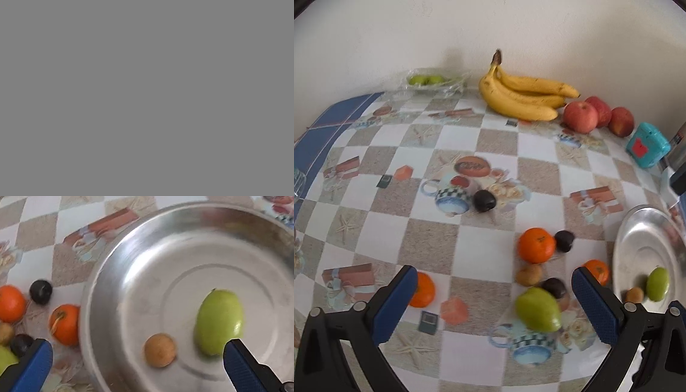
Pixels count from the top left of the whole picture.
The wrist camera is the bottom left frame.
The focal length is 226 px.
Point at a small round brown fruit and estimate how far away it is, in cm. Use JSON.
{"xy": [159, 350], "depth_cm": 16.2}
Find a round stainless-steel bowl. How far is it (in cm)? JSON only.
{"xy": [284, 261], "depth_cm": 19.7}
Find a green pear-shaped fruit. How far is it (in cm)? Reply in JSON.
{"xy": [218, 320], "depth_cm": 15.2}
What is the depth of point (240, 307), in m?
0.158
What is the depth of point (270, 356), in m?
0.162
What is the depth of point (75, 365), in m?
0.183
